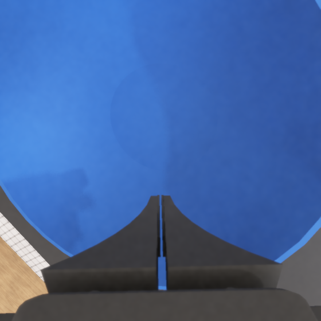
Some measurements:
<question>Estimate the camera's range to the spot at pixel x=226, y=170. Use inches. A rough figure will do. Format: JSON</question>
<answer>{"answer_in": 7}</answer>
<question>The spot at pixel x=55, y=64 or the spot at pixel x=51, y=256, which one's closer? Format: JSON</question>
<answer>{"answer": "spot at pixel x=55, y=64"}</answer>
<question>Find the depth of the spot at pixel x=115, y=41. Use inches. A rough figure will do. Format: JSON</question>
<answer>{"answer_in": 6}</answer>
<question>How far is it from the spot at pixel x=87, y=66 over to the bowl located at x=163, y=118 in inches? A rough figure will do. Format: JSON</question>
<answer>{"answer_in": 2}</answer>
